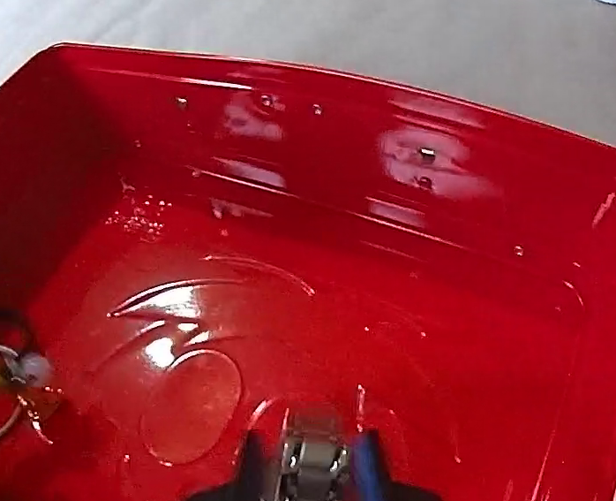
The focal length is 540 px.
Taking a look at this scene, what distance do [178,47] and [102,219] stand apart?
142 mm

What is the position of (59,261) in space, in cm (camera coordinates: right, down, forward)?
(-10.9, 0.2, 22.1)

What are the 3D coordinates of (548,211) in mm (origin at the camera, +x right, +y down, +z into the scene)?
(78, -14, 164)

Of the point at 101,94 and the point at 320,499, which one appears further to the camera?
the point at 101,94

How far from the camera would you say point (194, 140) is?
0.22 m

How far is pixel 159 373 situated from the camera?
18.3cm

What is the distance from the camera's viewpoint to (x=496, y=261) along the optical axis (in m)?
0.19

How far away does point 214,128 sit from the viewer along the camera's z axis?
21.2cm

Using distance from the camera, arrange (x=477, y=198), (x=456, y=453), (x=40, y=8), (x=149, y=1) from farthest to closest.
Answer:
(x=40, y=8), (x=149, y=1), (x=477, y=198), (x=456, y=453)

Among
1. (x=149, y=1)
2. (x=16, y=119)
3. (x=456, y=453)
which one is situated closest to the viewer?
(x=456, y=453)

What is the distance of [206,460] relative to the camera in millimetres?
162

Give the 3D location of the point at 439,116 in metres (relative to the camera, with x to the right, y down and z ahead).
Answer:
(0.040, -0.042, 0.162)

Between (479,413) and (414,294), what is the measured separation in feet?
0.17

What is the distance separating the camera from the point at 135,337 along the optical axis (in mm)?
194

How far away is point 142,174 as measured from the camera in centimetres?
24.5

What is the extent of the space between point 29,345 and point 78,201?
77 mm

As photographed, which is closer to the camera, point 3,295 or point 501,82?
point 3,295

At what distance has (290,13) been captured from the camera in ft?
1.09

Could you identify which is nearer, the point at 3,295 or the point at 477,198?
the point at 477,198

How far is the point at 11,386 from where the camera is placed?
0.18m

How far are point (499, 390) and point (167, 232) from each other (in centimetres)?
14.5

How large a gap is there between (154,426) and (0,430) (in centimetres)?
6.6

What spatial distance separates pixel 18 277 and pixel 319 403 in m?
0.15
